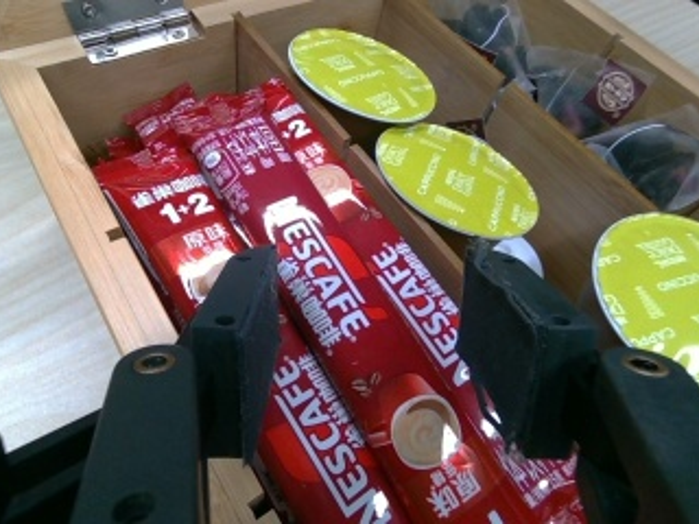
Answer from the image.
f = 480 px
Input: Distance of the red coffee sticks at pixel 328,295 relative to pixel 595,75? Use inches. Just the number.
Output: 6.1
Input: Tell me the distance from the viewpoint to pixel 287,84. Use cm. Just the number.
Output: 15.3
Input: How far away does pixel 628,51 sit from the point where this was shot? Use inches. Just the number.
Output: 7.8
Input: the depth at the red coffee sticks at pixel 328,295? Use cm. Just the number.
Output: 10.8
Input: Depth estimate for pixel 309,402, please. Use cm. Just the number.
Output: 10.2
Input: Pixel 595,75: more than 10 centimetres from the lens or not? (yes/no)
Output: yes
